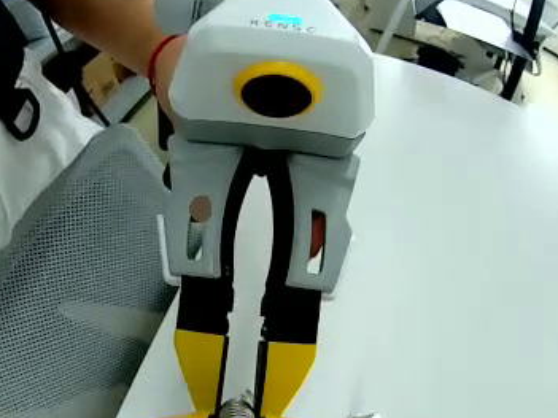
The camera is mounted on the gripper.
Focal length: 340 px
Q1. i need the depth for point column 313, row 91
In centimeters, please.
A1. 10.0 cm

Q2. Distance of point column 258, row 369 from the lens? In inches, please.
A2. 5.0 in

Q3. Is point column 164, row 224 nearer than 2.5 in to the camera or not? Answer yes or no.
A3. no

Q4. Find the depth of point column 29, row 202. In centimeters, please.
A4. 19.8 cm

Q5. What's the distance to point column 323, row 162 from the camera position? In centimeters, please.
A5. 14.5 cm

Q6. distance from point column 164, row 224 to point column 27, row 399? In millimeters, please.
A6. 233 mm

